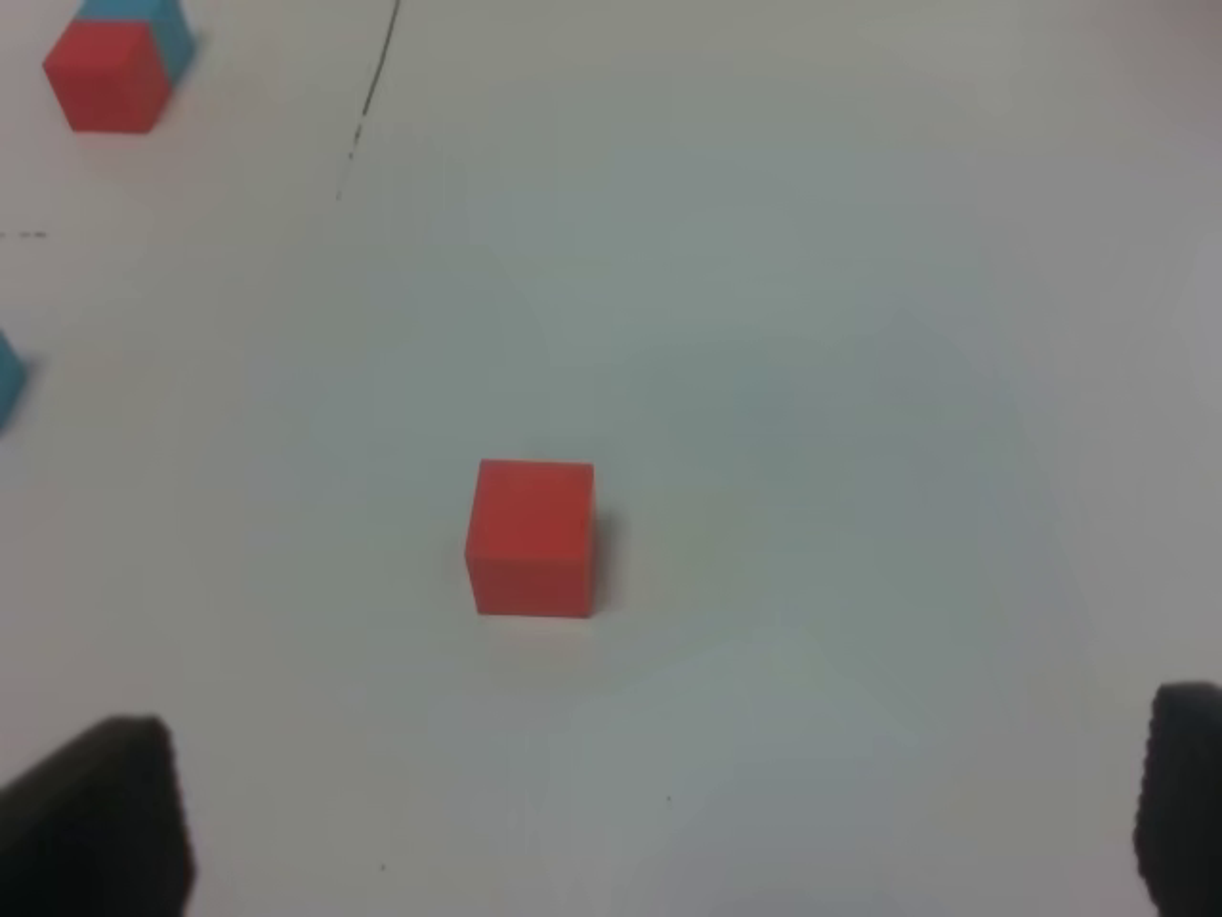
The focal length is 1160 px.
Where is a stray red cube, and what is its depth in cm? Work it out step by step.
Position in the image: (533, 537)
Edges: (530, 461), (530, 616)
Apparent span = 616 − 461 = 155 px
Actual span ≈ 5.4 cm
Depth = focal length × actual span ÷ apparent span = 1160 × 5.4 ÷ 155 = 40.4 cm
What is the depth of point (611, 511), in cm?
43.9
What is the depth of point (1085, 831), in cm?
36.2
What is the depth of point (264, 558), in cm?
42.5
